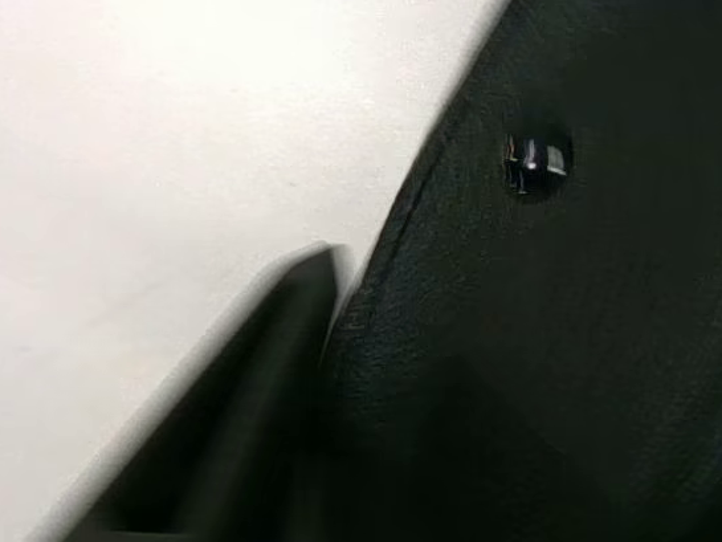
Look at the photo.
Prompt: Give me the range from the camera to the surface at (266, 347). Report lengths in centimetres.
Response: 11.5

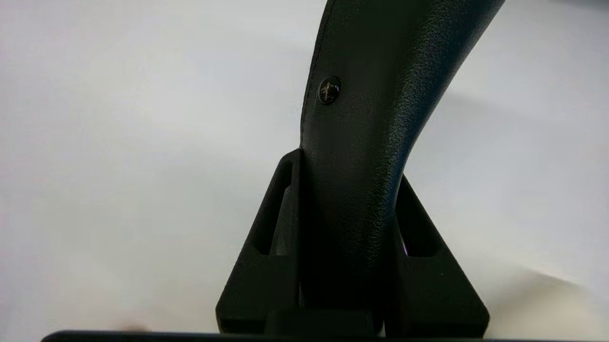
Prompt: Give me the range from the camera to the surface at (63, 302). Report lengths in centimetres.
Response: 29.3

